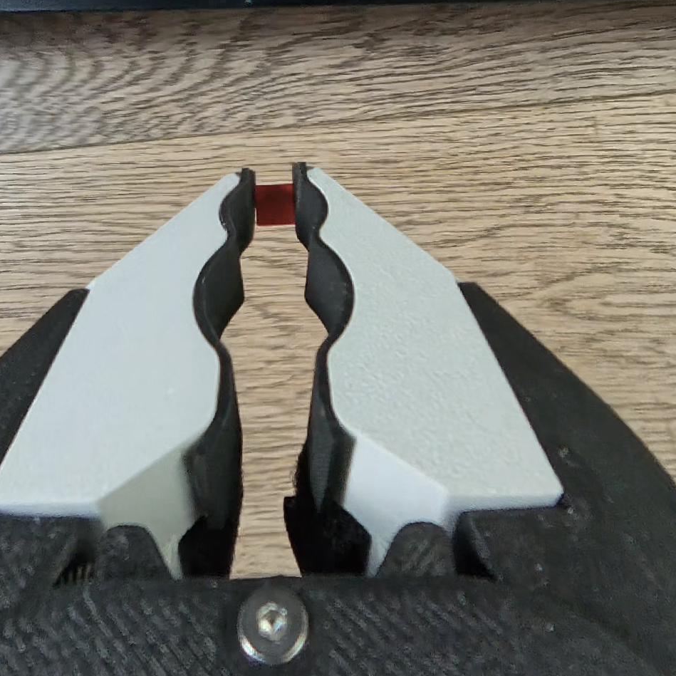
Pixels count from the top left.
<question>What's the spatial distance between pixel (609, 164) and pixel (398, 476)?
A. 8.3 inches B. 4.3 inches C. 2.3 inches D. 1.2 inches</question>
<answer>A.</answer>
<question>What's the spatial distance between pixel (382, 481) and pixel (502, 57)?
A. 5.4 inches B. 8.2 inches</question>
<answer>B.</answer>
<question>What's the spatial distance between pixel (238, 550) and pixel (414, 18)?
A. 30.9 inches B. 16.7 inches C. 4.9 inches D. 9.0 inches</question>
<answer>D.</answer>
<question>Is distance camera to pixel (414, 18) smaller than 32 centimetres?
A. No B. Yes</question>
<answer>B.</answer>
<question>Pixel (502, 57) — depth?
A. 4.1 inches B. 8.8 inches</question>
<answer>B.</answer>
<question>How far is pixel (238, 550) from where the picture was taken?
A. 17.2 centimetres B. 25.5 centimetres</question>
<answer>B.</answer>
